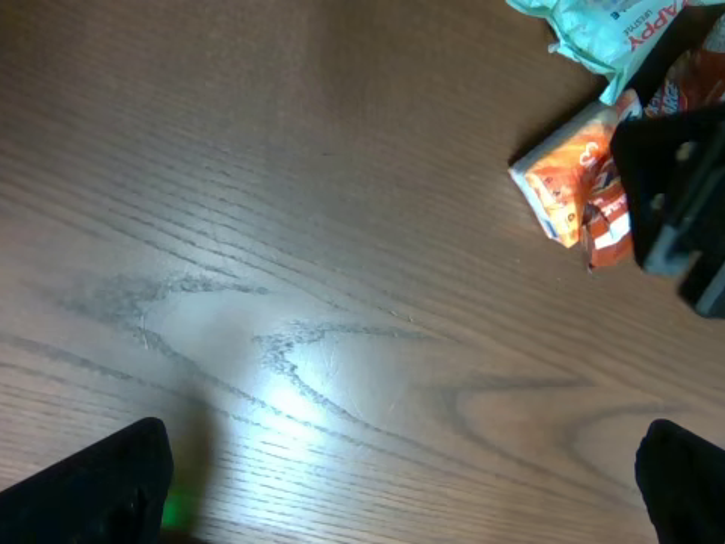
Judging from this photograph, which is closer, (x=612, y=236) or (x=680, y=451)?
(x=680, y=451)

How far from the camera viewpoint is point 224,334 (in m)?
0.29

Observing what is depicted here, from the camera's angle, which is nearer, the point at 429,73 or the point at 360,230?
the point at 429,73

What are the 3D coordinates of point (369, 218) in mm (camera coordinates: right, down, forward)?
(4, -30, 278)

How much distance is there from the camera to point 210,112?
256 millimetres

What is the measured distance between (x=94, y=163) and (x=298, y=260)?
11.3 cm

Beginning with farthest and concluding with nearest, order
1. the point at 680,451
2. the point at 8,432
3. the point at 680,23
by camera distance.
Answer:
1. the point at 8,432
2. the point at 680,23
3. the point at 680,451

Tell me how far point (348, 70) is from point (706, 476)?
0.24 m

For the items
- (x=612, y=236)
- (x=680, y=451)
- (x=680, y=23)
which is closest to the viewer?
(x=680, y=451)

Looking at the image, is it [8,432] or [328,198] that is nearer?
[328,198]

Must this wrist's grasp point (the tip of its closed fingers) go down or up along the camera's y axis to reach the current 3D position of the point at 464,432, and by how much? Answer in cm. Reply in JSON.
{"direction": "down", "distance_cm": 7.5}

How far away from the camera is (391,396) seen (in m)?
0.31

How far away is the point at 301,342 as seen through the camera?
0.977 ft

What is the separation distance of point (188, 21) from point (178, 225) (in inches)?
3.99

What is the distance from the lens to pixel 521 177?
254mm

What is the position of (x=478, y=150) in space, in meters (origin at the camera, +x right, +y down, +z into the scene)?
(0.065, -0.068, 0.271)

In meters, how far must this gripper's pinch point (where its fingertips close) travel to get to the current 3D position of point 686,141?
0.15

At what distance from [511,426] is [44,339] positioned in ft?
0.95

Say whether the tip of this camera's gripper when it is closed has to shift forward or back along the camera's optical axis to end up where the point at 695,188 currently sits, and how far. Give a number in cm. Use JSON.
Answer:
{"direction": "forward", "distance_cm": 5.9}

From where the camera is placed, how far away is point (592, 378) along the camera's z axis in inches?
12.69

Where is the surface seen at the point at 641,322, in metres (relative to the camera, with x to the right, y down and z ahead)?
(0.186, 0.034, 0.312)

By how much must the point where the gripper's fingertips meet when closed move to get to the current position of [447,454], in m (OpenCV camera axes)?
(0.052, 0.091, 0.236)

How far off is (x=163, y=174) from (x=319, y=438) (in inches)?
7.25

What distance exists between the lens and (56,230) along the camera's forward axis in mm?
268

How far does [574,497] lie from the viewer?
35.3 cm

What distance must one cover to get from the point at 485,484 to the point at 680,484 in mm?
292

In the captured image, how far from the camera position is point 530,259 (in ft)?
0.96
